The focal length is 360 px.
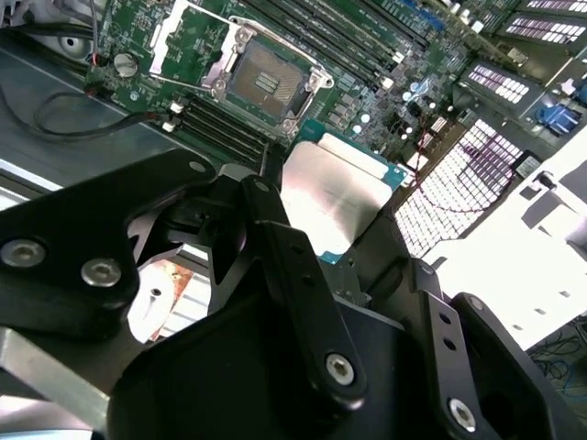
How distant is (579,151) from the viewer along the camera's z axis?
19.4 cm

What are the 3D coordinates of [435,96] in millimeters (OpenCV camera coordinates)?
(128, -108, 324)

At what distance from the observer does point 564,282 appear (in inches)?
19.21

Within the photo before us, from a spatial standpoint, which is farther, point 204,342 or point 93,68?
point 93,68

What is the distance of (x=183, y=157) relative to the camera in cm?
11.0

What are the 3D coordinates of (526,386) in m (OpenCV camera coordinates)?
(0.058, 0.042, 0.088)

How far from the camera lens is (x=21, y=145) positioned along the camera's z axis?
0.761 ft

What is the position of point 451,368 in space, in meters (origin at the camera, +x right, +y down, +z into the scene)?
(0.035, 0.033, 0.079)

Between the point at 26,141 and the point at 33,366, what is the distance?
232 millimetres

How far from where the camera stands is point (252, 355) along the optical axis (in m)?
0.068

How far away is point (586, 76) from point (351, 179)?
17.6 cm

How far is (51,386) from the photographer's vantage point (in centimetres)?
6.1

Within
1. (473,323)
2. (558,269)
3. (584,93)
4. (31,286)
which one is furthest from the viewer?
(558,269)

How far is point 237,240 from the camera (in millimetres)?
110

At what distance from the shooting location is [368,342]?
0.272 feet

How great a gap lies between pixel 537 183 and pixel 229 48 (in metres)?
0.243

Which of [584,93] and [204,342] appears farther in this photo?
[584,93]

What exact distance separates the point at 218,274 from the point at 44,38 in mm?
330

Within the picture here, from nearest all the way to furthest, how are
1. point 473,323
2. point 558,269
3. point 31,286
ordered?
1. point 31,286
2. point 473,323
3. point 558,269

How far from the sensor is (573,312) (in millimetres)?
513

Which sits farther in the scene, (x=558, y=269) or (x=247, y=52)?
(x=558, y=269)

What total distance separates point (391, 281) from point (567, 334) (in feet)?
7.301
